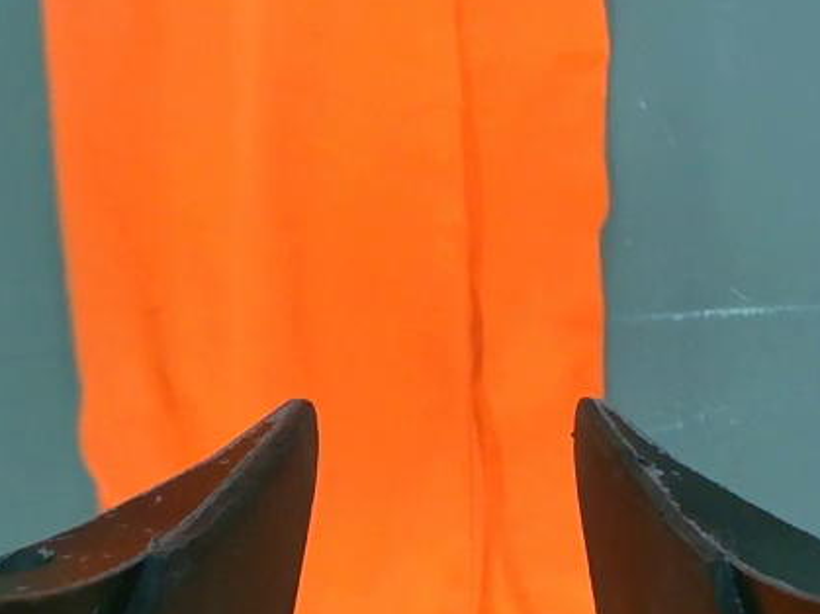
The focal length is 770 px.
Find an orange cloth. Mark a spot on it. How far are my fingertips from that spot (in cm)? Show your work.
Where the fingertips would meet: pixel (444, 415), depth ≈ 14.9 cm
Orange cloth: pixel (327, 49), depth ≈ 24.8 cm
Forward = object depth - fingertip depth = 24.8 - 14.9 = 9.9 cm
Right of the fingertips ≈ -4.0 cm
Down from the fingertips ≈ -10.5 cm
Straight-line distance = √(forward² + right² + down²) = √(9.9² + (-4.0)² + (-10.5)²) = 15.0 cm
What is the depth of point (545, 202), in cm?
24.9
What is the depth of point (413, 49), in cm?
24.7
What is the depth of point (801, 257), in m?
0.26
